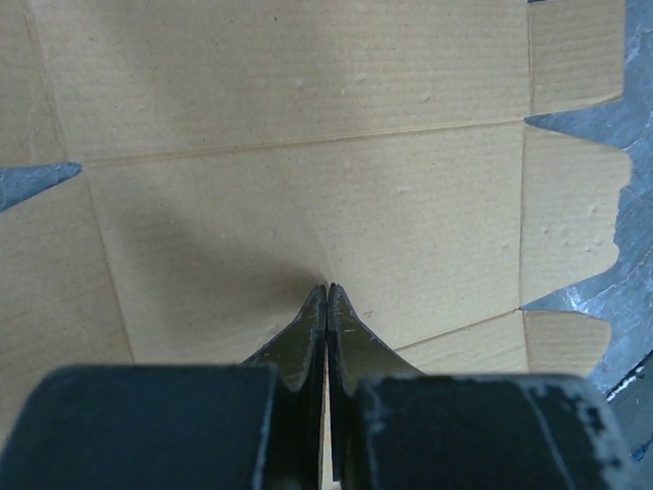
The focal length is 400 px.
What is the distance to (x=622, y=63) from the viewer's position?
0.639ft

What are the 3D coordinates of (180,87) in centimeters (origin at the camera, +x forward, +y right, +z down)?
(12.3, -4.7, -4.9)

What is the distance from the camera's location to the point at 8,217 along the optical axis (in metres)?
0.112

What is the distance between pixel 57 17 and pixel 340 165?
0.094 metres

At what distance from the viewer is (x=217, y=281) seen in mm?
139

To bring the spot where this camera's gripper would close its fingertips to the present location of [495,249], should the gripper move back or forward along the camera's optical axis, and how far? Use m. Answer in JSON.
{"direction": "forward", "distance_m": 0.035}

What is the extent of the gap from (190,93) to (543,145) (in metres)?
0.154

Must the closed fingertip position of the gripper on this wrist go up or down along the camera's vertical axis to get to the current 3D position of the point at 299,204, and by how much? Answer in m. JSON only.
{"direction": "up", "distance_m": 0.034}

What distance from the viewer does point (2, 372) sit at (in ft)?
0.390

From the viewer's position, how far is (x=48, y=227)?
116mm

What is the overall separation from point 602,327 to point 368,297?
0.514 ft

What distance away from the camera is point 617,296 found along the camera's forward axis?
23.1 centimetres

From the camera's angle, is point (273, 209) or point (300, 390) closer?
point (300, 390)

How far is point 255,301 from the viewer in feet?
0.478

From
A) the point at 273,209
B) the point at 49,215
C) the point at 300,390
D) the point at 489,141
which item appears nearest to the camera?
the point at 300,390

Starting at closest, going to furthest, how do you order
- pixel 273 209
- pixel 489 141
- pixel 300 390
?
pixel 300 390, pixel 273 209, pixel 489 141

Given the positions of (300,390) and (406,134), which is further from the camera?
(406,134)

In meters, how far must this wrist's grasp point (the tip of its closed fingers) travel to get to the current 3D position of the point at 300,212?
0.033

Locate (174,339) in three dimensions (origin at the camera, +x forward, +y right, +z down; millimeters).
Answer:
(137, -54, 32)

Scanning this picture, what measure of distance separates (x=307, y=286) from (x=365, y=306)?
2.7 centimetres

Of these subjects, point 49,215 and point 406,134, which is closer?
point 49,215

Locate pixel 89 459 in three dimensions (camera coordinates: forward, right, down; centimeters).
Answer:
(2.9, -1.8, 1.6)

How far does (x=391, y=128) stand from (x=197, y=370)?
0.445ft

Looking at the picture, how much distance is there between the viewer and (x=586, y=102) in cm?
19.0

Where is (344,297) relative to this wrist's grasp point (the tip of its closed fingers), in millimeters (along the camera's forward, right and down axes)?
(-15, 6, -2)

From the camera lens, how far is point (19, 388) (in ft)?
0.398

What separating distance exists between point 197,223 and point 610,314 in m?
0.235
